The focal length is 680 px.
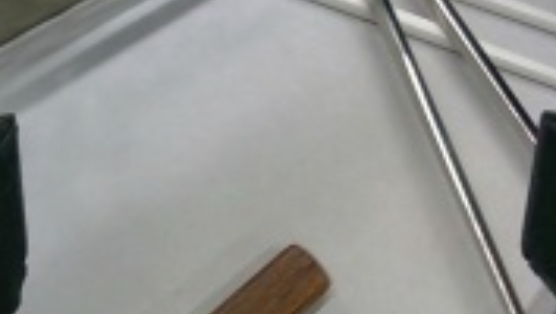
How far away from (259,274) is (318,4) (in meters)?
0.11

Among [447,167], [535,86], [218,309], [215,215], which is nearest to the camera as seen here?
[218,309]

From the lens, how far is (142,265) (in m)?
0.20

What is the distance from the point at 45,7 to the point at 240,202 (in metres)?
0.09

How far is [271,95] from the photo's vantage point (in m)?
0.23

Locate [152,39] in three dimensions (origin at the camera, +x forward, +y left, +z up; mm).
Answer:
(231, 44, 41)

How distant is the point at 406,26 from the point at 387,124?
4.2cm

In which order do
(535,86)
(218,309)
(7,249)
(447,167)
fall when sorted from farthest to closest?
(535,86)
(447,167)
(218,309)
(7,249)

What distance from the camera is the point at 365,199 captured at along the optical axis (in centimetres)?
21.9

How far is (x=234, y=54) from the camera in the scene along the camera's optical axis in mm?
234

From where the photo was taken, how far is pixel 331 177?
22.0 centimetres

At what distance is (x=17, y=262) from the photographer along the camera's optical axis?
92mm

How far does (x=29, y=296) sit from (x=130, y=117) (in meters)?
0.06

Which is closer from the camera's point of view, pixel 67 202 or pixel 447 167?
pixel 67 202

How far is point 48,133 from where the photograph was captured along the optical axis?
8.22 inches

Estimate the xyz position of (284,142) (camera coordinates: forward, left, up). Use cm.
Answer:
(22.3, -0.1, 0.5)

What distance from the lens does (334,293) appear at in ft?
0.67

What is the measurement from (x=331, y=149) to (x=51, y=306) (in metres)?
0.10

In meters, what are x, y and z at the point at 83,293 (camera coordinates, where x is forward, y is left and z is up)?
(0.190, 0.055, -0.038)

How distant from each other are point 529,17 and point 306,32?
88 mm

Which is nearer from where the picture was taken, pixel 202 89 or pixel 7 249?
pixel 7 249

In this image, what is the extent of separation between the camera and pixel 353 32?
0.813 feet

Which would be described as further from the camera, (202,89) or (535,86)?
(535,86)
